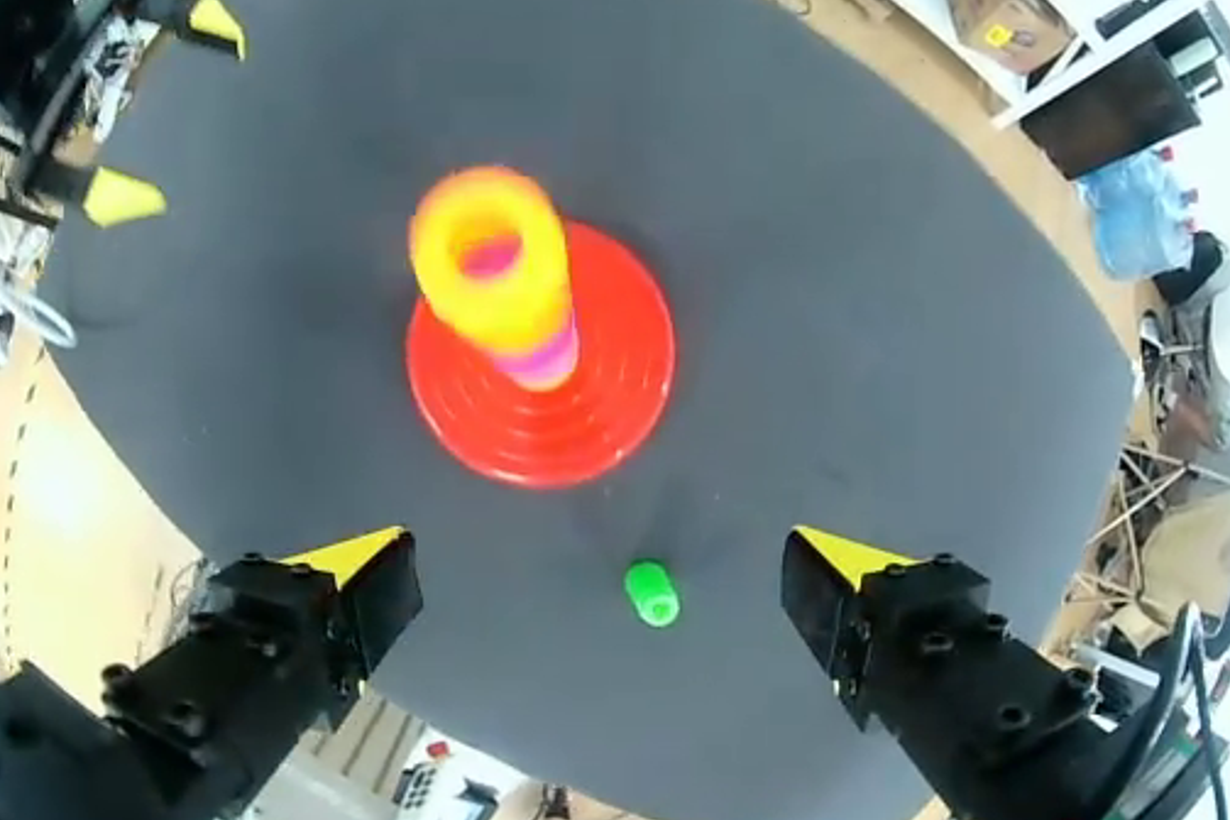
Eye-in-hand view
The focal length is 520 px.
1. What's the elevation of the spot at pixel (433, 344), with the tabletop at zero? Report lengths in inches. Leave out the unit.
0.9
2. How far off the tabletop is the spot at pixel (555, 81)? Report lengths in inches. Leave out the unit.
0.0
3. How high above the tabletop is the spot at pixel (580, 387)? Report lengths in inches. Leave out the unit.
0.9
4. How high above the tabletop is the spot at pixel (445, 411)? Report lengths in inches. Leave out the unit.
0.9
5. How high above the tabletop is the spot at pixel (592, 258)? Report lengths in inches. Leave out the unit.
0.9
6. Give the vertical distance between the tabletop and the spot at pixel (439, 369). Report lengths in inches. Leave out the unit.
0.9
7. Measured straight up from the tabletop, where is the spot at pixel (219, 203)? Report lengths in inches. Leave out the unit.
0.0
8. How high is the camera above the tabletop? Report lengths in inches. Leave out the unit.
13.3
